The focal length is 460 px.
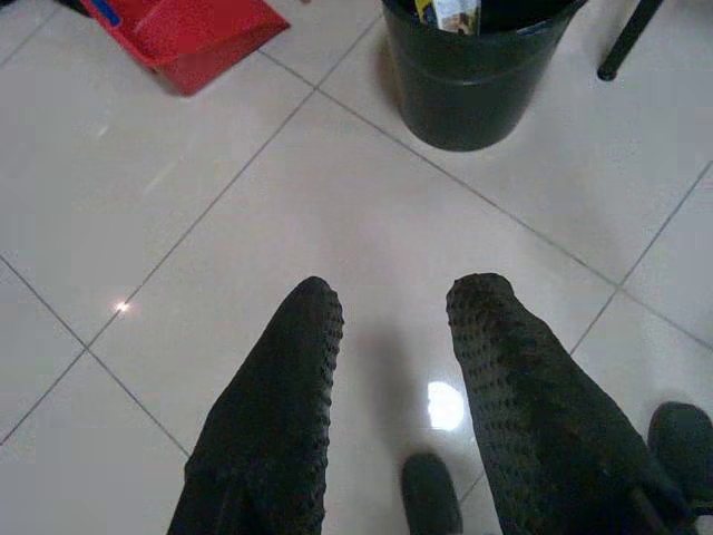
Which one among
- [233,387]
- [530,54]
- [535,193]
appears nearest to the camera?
[233,387]

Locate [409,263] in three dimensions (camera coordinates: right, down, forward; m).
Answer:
(0.072, -0.004, 0.650)

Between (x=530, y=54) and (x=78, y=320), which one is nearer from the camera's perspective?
(x=530, y=54)

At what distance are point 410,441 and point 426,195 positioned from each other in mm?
344

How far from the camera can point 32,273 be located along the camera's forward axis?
0.730 metres

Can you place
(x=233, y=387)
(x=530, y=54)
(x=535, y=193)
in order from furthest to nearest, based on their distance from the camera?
1. (x=535, y=193)
2. (x=530, y=54)
3. (x=233, y=387)

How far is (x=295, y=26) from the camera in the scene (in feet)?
2.573

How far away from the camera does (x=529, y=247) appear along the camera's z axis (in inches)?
24.94

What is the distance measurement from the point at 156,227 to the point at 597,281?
2.149 feet

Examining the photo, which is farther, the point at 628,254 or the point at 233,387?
the point at 628,254

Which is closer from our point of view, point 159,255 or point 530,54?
point 530,54

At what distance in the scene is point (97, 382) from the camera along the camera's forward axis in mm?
660

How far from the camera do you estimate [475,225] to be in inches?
25.72

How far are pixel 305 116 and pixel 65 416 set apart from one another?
0.573m

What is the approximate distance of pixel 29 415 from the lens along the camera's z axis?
0.663m

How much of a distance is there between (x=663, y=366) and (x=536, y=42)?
1.385 ft

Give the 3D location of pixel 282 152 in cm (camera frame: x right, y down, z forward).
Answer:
(-12.1, -18.1, 72.9)

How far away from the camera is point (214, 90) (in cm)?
77.5

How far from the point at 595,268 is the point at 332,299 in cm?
61.4

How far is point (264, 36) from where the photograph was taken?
2.559ft

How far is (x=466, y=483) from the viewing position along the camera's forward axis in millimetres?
569

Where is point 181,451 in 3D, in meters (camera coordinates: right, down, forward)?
(-0.240, 0.252, 0.619)

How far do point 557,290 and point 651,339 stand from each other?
0.128 meters
